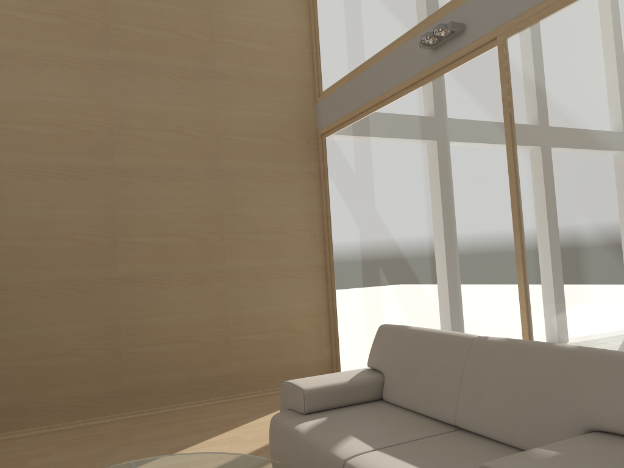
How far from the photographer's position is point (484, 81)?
12.0 ft

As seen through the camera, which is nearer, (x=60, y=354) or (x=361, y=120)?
(x=60, y=354)

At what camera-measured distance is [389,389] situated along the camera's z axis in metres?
3.07

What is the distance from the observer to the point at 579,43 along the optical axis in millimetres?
2964

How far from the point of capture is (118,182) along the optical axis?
4.93 metres

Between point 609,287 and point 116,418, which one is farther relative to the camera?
point 116,418

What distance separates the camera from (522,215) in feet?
11.0

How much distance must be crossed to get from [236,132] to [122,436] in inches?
117

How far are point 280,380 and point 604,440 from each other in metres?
3.91

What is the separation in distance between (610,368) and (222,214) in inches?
156

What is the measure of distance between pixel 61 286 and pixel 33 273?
0.25 m

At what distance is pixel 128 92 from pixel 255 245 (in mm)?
1881

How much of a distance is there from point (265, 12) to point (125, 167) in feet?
7.39

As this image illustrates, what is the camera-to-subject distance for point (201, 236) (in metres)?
5.22

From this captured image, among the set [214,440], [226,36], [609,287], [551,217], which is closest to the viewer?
[609,287]

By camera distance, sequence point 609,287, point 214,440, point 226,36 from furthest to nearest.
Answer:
point 226,36 > point 214,440 > point 609,287

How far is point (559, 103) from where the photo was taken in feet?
10.2

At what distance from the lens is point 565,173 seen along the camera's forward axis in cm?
307

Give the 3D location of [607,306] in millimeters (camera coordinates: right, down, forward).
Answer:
(1564, 386, 2863)

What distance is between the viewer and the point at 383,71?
4.69m

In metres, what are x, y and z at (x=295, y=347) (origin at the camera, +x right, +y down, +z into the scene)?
(-0.17, 1.16, 5.55)

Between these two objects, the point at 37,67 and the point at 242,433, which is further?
the point at 37,67

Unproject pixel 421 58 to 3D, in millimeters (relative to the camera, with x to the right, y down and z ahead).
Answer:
(857, -1369, 4209)
